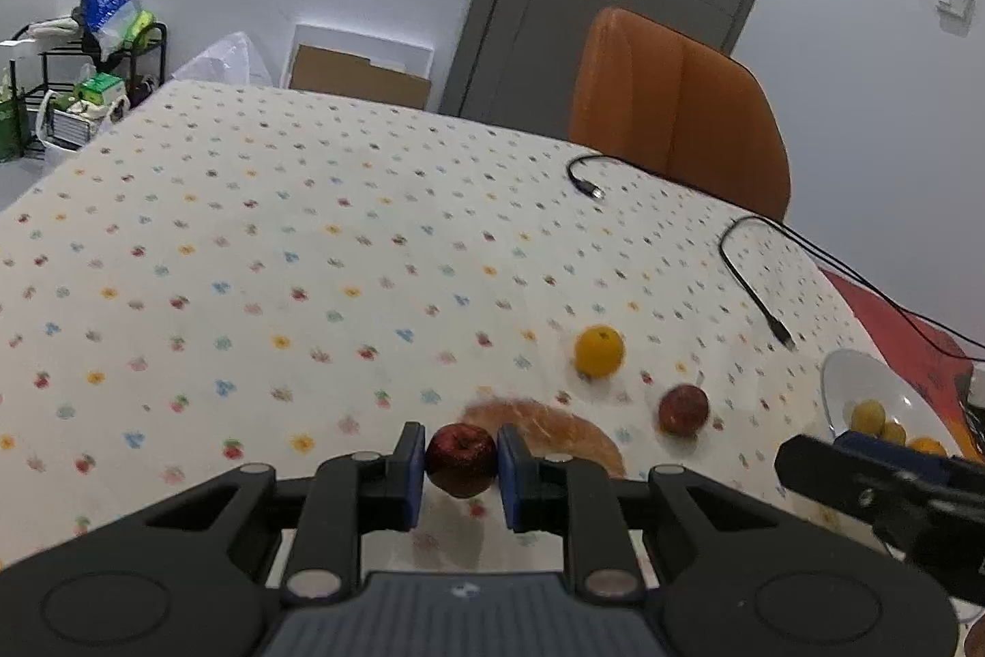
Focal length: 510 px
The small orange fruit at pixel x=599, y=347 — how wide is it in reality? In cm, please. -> 2.5
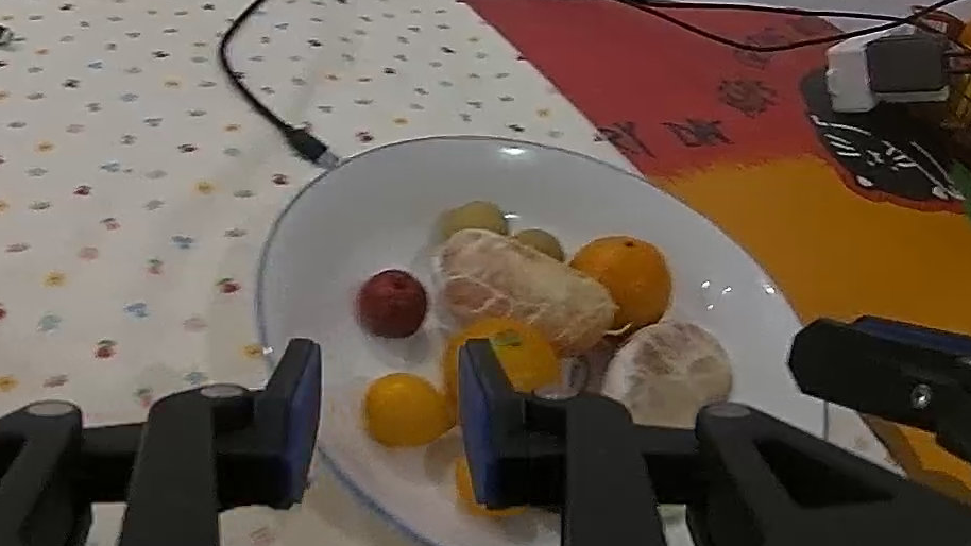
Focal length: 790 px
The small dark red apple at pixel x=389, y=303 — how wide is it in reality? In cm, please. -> 2.5
